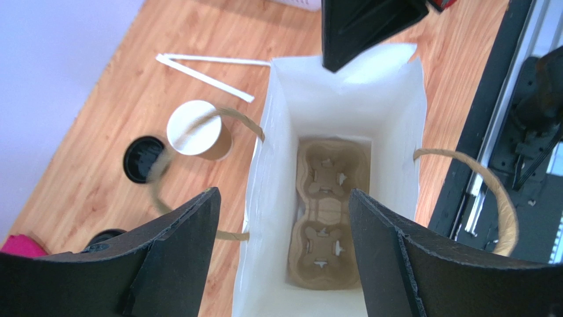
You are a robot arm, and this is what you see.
<question>What's the distance between the gripper's fingertips and the brown cup carrier seen at (x=330, y=211)?</question>
<answer>~272 millimetres</answer>
<question>find the forward offset of the takeout coffee seen at (x=218, y=142) from the fingertips along the approach axis</question>
<answer>~223 millimetres</answer>
<question>How far sideways must you move the gripper to be aligned with the takeout coffee seen at (x=218, y=142)?</question>
<answer>Left 105 millimetres</answer>
